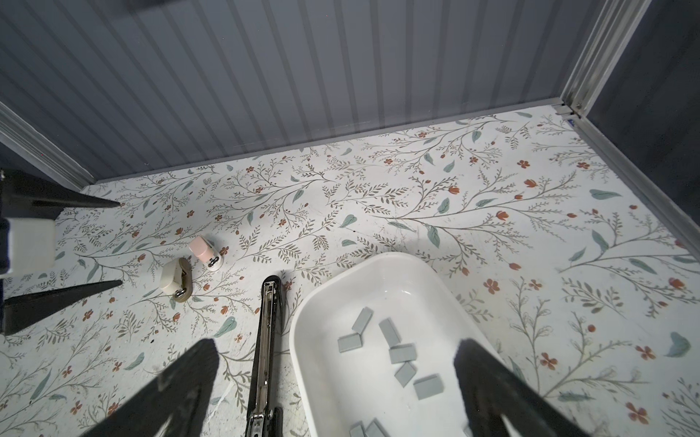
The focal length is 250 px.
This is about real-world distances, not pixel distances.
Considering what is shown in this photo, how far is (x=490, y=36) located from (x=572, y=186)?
268 millimetres

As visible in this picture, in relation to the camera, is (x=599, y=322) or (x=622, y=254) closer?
(x=599, y=322)

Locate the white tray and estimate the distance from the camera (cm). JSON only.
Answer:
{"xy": [303, 314], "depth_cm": 26.1}

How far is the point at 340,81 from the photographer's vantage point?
483 mm

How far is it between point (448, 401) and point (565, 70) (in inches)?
22.41

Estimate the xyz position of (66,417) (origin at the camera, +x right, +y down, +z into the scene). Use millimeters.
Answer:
(-343, 244, 311)

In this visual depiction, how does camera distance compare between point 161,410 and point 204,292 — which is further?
point 204,292

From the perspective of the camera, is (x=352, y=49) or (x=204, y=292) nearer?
(x=204, y=292)

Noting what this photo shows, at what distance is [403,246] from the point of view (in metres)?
0.351

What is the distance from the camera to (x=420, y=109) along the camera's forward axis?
0.522 meters

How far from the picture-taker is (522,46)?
1.407 feet

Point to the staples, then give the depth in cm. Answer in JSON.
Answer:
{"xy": [402, 353], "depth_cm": 26.8}

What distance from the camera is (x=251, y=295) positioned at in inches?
14.08

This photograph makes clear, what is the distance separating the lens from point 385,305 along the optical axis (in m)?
0.304

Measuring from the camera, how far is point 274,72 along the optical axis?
476 millimetres

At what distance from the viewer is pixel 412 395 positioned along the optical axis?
0.807 ft

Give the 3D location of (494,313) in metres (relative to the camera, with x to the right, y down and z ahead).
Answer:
(0.178, 0.107, 0.277)

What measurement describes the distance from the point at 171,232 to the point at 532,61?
73.8 centimetres

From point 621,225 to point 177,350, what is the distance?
0.590 m
